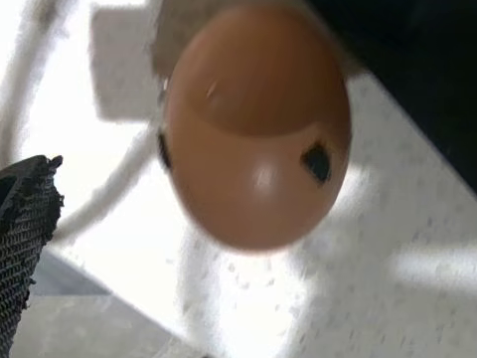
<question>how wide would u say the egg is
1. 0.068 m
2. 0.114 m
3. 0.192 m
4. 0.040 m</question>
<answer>4. 0.040 m</answer>
